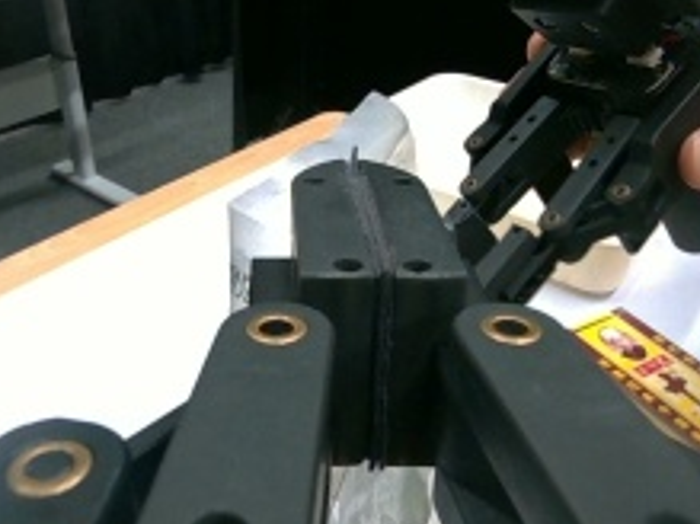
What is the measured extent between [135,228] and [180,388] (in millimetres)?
223

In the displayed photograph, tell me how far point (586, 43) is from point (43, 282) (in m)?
0.416

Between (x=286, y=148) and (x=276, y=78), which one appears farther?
(x=276, y=78)

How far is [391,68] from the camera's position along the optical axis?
56.44 inches

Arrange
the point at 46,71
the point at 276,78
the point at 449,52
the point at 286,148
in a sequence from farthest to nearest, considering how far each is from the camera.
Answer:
the point at 46,71 > the point at 276,78 > the point at 449,52 > the point at 286,148

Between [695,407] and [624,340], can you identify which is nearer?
[695,407]

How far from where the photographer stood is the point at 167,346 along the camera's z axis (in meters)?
0.453

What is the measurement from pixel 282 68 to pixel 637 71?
1462 mm

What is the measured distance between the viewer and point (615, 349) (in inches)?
17.16

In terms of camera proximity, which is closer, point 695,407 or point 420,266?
point 420,266

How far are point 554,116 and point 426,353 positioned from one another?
199 millimetres

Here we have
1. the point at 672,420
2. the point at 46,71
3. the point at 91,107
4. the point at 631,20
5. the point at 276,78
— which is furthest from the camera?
the point at 91,107

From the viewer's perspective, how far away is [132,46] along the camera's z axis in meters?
2.519

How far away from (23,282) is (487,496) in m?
0.514

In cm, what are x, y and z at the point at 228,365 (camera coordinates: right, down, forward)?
(-1.3, 1.1, 7.1)

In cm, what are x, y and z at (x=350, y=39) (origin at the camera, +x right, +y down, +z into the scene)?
(-0.3, -47.6, 147.7)

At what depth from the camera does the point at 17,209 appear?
75.62 inches

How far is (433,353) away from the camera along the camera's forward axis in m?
0.089

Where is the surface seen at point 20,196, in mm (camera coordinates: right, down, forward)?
(-977, -194, 1982)

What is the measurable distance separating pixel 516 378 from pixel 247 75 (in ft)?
5.532

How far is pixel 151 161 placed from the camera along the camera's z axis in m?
2.193

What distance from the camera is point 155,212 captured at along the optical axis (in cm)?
62.1

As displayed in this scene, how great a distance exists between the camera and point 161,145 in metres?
2.310
